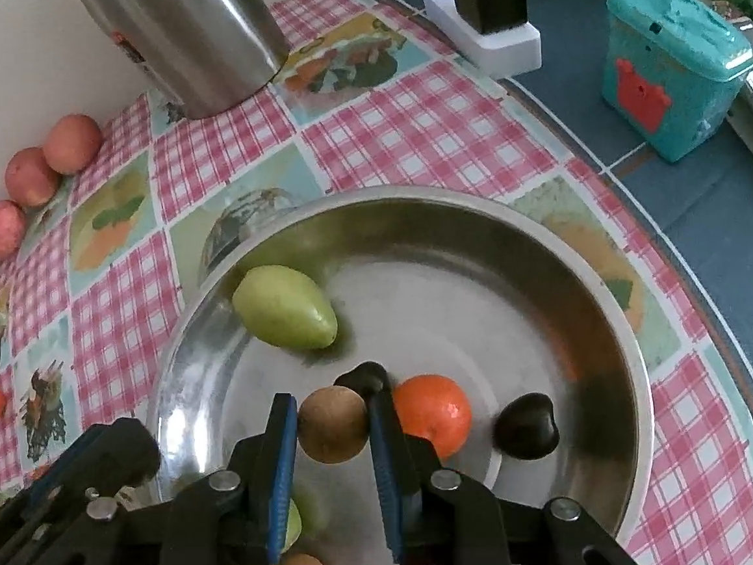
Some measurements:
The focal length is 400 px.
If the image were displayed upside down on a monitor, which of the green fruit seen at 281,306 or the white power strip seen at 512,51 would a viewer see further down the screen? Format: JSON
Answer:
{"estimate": "the white power strip"}
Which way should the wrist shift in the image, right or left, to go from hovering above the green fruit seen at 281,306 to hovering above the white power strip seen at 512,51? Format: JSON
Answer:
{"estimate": "right"}
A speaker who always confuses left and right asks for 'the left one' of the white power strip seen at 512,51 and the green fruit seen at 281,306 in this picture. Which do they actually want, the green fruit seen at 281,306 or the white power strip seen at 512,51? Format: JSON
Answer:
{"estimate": "the white power strip"}
